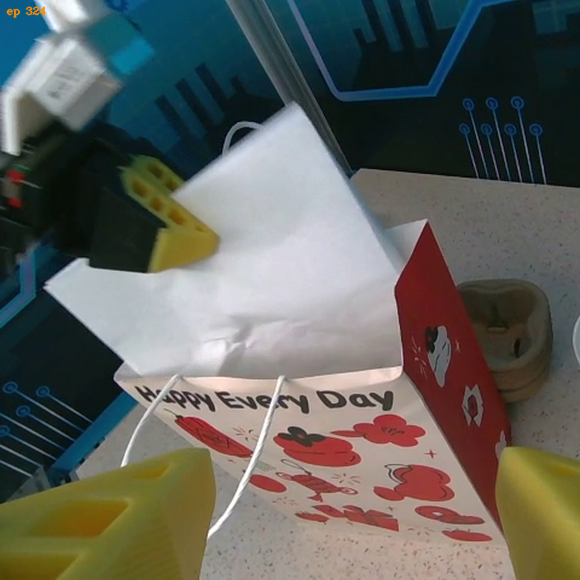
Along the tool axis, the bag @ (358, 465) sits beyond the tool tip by 0.16 meters.
